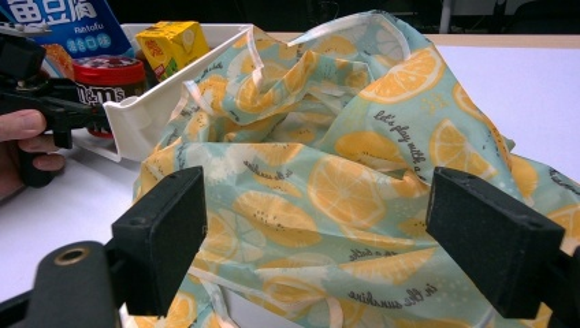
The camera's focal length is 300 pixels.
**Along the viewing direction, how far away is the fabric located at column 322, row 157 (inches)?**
Approximately 6 in

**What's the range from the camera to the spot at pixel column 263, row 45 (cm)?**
Approximately 24 cm

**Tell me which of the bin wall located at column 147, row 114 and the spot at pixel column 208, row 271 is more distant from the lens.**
The bin wall located at column 147, row 114

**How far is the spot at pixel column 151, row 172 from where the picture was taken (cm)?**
Approximately 20 cm

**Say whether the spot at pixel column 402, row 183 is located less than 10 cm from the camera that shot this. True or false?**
False

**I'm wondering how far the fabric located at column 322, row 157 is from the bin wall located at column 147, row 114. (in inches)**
Approximately 8 in

